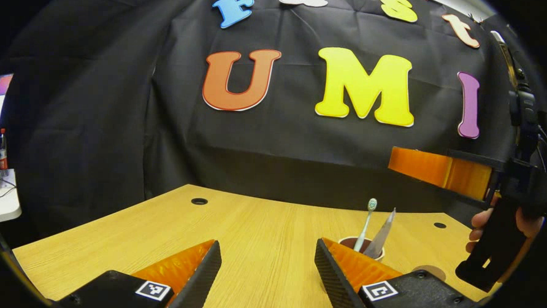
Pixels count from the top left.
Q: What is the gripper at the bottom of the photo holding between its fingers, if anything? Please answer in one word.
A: Nothing
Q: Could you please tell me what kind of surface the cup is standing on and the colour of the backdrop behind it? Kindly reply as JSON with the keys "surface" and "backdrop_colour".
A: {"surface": "light wooden table", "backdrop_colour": "black"}
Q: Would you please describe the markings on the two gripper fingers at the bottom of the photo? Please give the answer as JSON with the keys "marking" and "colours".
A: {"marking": "square fiducial-style tags", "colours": ["black", "white"]}
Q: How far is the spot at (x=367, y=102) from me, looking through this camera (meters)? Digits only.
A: 0.570
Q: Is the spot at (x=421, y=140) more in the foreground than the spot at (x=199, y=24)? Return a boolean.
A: true
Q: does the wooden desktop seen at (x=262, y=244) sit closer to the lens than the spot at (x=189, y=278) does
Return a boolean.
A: false
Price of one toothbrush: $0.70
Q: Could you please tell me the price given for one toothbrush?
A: The price given for one toothbrush is $0.70.
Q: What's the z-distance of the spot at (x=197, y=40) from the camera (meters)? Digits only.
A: 0.665
